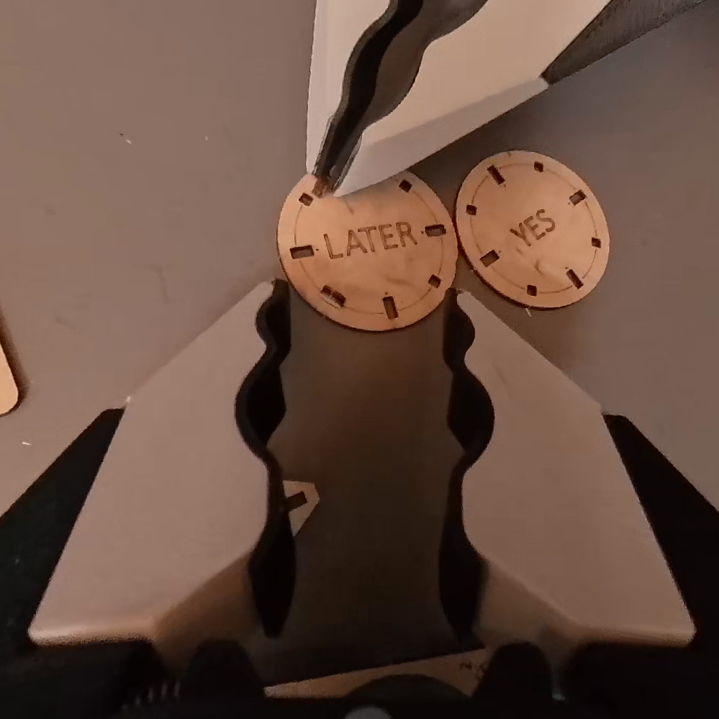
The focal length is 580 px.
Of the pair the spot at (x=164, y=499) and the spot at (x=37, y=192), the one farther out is the spot at (x=37, y=192).
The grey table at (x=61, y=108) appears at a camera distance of 6.1 in.
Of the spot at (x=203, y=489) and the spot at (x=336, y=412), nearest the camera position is the spot at (x=203, y=489).
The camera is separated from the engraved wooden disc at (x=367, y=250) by 6.5 in.
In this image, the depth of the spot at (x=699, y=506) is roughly 3.0 in.
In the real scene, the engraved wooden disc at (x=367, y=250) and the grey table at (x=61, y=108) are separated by 3.5 in, point to point.
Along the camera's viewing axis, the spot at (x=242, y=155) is 6.5 in out.
